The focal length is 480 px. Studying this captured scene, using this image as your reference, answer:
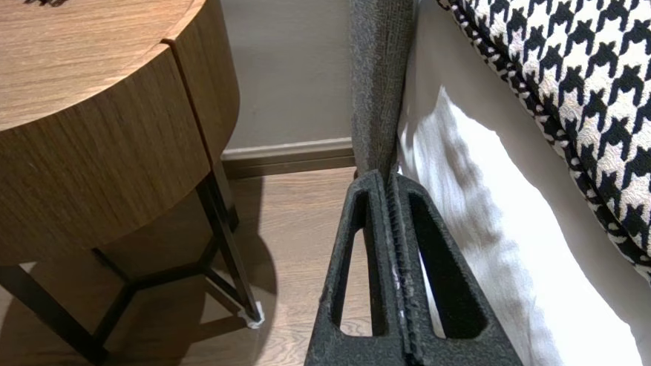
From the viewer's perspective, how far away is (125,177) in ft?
1.364

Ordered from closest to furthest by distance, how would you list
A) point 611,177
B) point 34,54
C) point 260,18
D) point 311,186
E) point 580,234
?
point 611,177
point 580,234
point 34,54
point 260,18
point 311,186

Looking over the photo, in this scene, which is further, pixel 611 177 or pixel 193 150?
pixel 193 150

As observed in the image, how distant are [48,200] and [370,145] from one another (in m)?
0.394

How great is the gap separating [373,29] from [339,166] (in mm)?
585

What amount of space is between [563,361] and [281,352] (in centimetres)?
62.6

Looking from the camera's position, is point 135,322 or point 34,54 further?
point 135,322

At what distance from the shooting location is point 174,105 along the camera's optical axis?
0.418m

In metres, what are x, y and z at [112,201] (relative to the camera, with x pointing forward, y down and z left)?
(0.421, 0.016, 0.187)

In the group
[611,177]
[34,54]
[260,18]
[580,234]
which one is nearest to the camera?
[611,177]

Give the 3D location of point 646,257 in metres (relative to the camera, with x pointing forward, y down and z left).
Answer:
(0.215, 0.035, -0.148)

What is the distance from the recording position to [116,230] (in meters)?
0.446

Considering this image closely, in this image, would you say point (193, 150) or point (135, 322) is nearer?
point (193, 150)

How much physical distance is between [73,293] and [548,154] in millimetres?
907

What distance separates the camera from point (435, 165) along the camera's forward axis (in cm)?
43.1

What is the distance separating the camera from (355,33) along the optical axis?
59.5 centimetres

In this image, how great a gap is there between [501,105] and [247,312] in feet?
2.090

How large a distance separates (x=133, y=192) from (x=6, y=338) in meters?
0.659

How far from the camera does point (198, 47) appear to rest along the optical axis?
432 mm

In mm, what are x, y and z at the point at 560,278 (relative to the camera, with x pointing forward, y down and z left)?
(263, 53, -133)

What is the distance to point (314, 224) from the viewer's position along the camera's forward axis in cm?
99.2

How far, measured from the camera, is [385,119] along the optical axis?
59.0cm

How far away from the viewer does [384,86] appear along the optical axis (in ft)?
1.795
